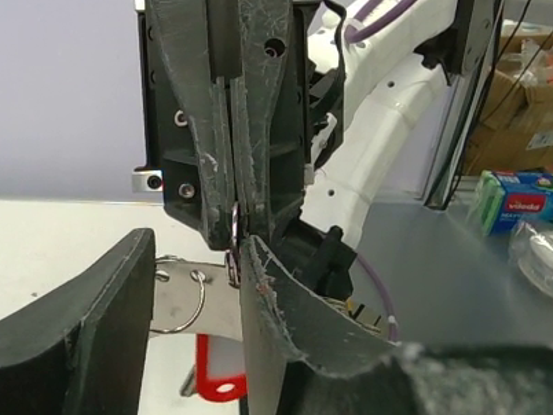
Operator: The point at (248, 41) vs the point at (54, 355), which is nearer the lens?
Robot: The point at (54, 355).
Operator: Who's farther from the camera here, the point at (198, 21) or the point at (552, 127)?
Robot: The point at (552, 127).
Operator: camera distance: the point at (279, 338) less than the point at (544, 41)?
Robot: Yes.
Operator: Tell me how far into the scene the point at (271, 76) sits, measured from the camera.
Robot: Approx. 20.3 centimetres.
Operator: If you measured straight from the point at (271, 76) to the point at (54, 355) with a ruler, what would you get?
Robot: Approx. 15.6 centimetres.
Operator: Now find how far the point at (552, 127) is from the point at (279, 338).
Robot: Approx. 102.6 centimetres.
